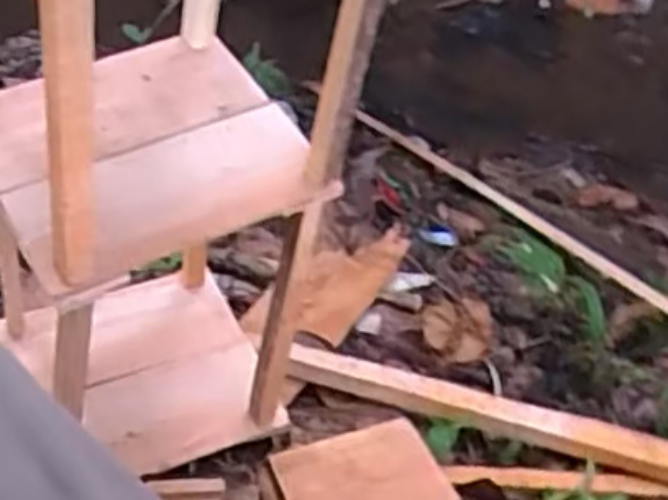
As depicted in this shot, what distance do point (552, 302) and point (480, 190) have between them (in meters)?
0.248

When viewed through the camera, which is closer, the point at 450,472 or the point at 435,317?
the point at 450,472

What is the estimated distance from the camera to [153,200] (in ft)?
2.364

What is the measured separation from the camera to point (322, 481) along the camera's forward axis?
0.982 meters

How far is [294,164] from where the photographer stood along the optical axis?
0.755m

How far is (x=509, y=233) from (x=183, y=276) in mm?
479

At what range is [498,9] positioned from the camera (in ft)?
6.553

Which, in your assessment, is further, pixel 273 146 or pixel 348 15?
pixel 273 146

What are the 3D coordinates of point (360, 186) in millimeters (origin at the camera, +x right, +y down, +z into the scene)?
(33, -84, 1305)

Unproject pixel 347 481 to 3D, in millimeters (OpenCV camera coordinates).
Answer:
(10, 220, 987)

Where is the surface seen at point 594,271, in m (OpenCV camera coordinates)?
(0.313, 0.023, 1.278)

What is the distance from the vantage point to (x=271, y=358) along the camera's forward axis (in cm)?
91.9

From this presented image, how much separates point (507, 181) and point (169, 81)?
2.828ft

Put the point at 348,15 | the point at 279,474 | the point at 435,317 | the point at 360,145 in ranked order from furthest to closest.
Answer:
the point at 360,145
the point at 435,317
the point at 279,474
the point at 348,15

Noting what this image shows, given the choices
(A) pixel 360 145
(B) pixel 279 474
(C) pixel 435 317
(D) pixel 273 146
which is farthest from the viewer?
(A) pixel 360 145

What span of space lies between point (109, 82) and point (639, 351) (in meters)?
0.765

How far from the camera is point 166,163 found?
75.9cm

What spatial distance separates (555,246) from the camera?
1.294m

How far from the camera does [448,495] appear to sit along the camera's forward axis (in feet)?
3.279

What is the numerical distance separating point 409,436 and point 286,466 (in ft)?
0.437

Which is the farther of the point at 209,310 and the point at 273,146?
the point at 209,310

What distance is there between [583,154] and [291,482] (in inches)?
34.63

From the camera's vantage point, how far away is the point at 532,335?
124.4 centimetres
